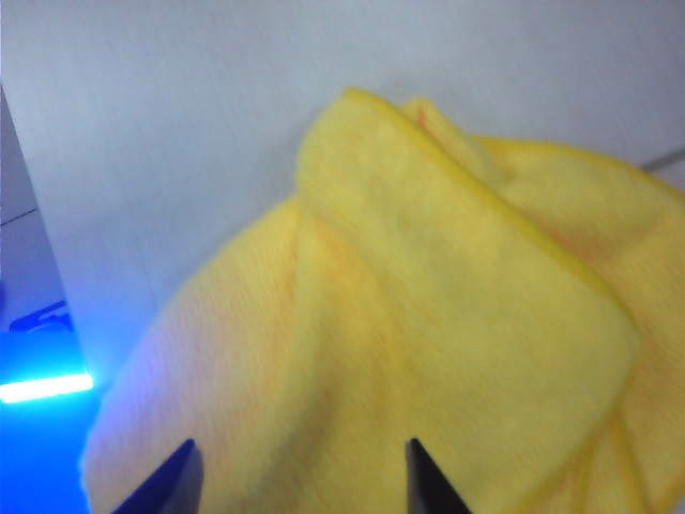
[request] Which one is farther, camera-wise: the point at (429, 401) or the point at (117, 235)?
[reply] the point at (117, 235)
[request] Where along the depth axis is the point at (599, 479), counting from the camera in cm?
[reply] about 14.9 cm
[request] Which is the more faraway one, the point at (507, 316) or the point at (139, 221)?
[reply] the point at (139, 221)
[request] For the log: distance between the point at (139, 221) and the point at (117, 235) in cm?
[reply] about 1.0 cm
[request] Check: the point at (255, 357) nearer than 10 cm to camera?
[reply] nope
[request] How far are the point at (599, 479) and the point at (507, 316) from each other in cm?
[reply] about 5.6 cm
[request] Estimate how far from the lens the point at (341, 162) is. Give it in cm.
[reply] about 16.9 cm
